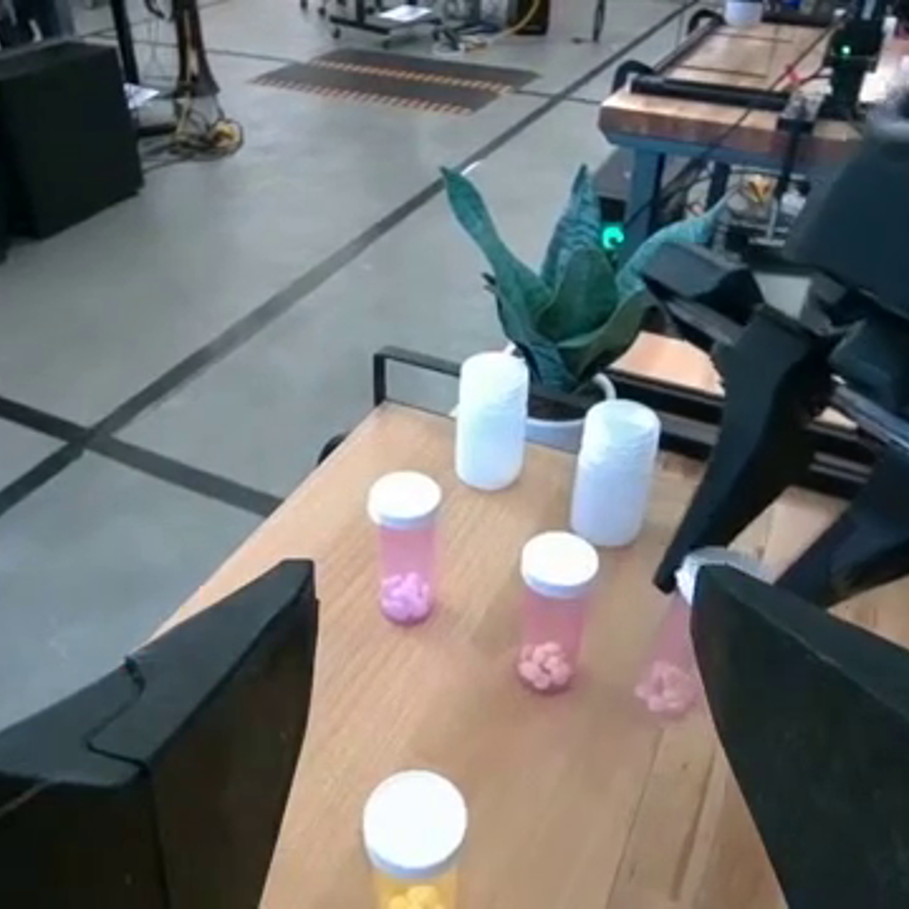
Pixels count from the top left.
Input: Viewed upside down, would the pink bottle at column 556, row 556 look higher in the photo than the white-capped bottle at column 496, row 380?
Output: yes
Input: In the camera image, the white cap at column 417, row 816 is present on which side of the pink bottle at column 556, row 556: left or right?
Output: left
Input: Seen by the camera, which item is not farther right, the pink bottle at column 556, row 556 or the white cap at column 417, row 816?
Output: the white cap
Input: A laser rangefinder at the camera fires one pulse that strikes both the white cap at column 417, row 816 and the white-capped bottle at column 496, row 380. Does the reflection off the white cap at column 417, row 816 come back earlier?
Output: yes
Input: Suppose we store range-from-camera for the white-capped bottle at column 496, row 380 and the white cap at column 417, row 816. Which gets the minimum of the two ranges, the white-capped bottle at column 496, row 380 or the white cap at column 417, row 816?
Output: the white cap
